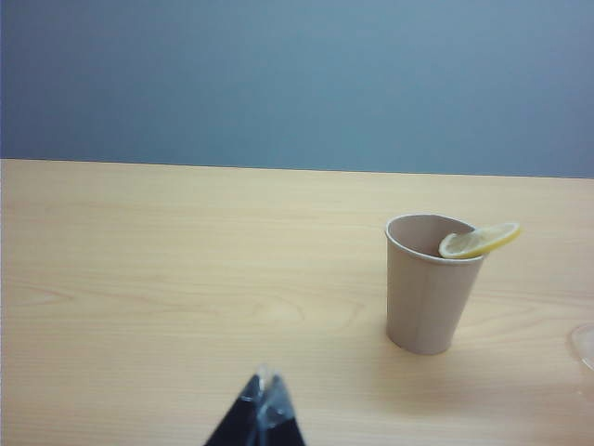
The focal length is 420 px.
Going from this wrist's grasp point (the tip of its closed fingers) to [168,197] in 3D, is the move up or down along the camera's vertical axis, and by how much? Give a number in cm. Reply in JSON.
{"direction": "up", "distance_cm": 7.6}

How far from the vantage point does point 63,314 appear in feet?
1.211

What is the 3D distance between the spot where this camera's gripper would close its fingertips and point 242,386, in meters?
0.224

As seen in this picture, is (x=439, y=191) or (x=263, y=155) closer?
(x=439, y=191)

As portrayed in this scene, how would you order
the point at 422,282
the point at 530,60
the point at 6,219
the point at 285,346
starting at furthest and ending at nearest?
the point at 530,60 > the point at 6,219 > the point at 285,346 > the point at 422,282

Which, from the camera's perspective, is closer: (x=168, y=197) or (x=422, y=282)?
(x=422, y=282)

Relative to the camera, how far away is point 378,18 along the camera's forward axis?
2.067 ft

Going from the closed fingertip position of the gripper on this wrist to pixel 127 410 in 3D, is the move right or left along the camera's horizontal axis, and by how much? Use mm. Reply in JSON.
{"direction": "left", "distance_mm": 109}

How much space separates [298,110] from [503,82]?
1.066 feet

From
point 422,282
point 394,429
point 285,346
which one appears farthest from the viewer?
point 285,346

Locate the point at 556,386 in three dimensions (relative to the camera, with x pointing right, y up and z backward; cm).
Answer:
(18.3, -11.9, -30.8)

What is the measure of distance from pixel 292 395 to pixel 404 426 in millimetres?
77

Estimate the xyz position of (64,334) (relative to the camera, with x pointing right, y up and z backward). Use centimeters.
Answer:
(-19.6, -9.0, -34.6)

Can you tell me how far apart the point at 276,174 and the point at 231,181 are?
8.0cm

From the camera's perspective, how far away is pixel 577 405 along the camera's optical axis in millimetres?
293

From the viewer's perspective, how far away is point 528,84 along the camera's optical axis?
0.664 metres

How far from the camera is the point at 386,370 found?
0.319 m

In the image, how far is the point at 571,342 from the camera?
35.1 centimetres

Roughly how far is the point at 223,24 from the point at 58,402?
554 millimetres

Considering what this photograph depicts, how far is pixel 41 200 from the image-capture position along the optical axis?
23.10 inches

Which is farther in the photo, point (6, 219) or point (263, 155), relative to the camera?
point (263, 155)

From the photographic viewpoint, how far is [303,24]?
0.637 metres

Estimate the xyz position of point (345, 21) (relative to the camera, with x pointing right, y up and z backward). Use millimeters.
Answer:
(61, 303, -634)

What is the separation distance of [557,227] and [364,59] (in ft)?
1.202

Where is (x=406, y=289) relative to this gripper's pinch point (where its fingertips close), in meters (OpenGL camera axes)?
(0.084, -0.010, -0.216)

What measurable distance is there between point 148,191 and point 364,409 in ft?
1.532

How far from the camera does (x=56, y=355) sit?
32.5 centimetres
